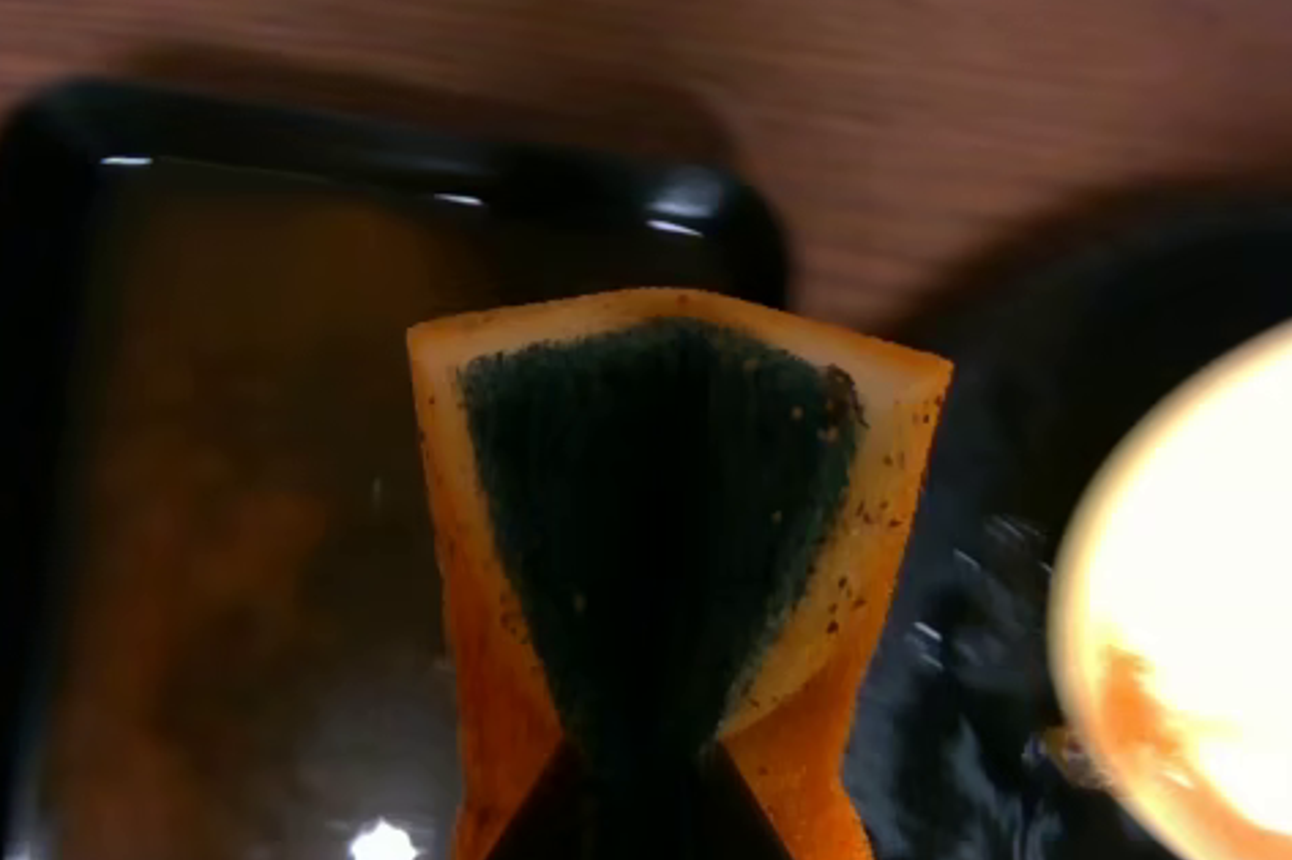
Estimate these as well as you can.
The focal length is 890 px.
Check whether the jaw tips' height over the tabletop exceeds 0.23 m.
no
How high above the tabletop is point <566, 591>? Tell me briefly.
Relative to the tabletop, the height of point <566, 591> is 0.153 m.
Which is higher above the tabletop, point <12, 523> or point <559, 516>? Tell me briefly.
The one that's higher is point <559, 516>.
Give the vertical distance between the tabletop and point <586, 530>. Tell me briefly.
Measured up from the tabletop, point <586, 530> is at 0.153 m.
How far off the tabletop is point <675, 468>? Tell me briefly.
Relative to the tabletop, the height of point <675, 468> is 0.152 m.
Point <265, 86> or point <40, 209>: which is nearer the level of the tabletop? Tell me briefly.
Of point <265, 86> and point <40, 209>, point <265, 86> is lower.
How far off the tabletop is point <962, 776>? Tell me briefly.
Measured up from the tabletop, point <962, 776> is at 0.000 m.
